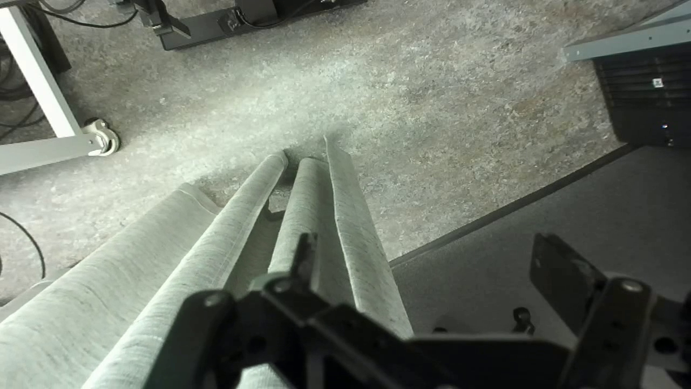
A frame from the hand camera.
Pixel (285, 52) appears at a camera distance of 1.26 m.
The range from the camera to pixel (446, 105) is 1.35 m.
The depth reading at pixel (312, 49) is 1.27 m.
